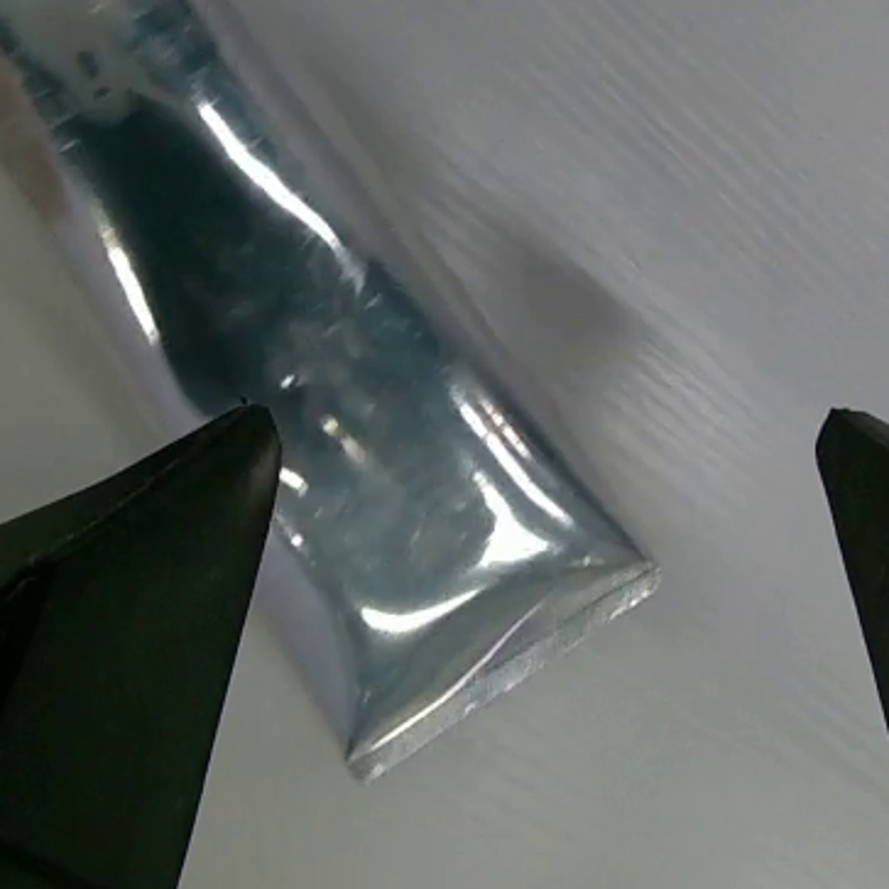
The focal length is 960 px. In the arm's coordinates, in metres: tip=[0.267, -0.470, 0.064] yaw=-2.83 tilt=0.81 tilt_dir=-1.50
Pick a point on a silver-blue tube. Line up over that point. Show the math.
Silver-blue tube: pixel (248, 282)
Spot straight below the gripper: (501, 391)
Gap right in the picture ≈ -0.048 m
Gap up in the picture ≈ 0.022 m
Picture right, in the arm's axes = (cos(yaw), sin(yaw)) = (cos(-2.83), sin(-2.83)) = (-0.952, -0.307)
Picture up, in the arm's axes = (-sin(yaw), cos(yaw)) = (0.307, -0.952)
Move = gap right · picture right + gap up · picture up = -0.048 · (-0.952, -0.307) + 0.022 · (0.307, -0.952) = (0.052, -0.006) m
Target = tip + move = (0.267, -0.470) + (0.052, -0.006) = (0.319, -0.476) m
Distance to move = √(0.052² + (-0.006)²) = 0.052 m
Lined up to begin with (within 0.02 m)? 0.052 ≥ 0.02, so no
